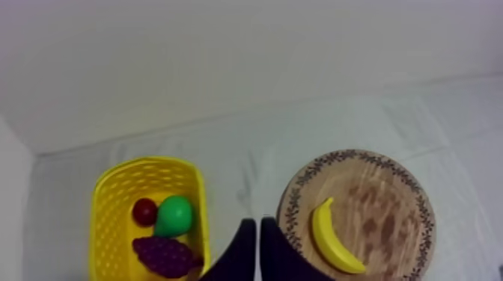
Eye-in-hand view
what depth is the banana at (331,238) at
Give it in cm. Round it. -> Around 48 cm.
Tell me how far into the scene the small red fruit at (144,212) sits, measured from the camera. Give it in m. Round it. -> Depth: 0.49 m.
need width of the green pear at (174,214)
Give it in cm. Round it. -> That'd be about 6 cm.
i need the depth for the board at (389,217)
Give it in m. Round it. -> Close to 0.53 m.
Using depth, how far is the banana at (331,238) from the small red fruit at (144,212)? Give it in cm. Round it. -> approx 34 cm
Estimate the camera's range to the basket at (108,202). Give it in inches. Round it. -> Close to 17 in.
